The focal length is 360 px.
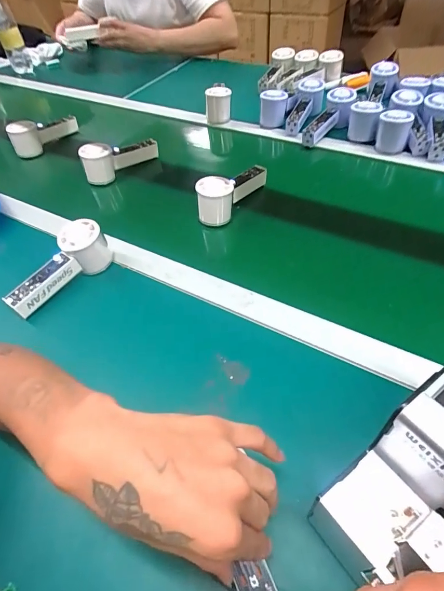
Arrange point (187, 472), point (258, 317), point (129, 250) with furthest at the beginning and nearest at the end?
1. point (129, 250)
2. point (258, 317)
3. point (187, 472)

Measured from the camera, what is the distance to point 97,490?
0.198 m

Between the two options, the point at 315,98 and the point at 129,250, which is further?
the point at 315,98

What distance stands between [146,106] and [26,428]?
896mm

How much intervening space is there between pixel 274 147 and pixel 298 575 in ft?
2.423

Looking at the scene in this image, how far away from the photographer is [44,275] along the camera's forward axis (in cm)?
47.0

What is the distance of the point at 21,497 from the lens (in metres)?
0.326

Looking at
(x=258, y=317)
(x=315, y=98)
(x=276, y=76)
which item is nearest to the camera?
(x=258, y=317)

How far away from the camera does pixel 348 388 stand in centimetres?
36.7

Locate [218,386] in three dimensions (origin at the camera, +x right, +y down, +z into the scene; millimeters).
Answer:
(-4, 99, 391)

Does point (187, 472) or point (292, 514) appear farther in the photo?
point (292, 514)

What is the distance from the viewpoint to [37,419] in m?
0.231

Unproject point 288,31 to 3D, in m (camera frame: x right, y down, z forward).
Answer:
(0.442, -1.741, 2.378)

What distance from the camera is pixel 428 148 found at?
654 millimetres

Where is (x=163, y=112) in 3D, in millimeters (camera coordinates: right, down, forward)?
(-147, -459, 902)

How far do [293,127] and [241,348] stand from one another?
553mm

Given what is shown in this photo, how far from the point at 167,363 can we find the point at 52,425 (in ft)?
0.684

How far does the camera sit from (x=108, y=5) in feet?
4.625

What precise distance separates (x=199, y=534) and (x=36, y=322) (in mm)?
372

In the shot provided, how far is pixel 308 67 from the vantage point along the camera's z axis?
35.23 inches

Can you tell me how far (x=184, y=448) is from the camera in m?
0.213

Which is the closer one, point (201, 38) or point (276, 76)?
point (276, 76)
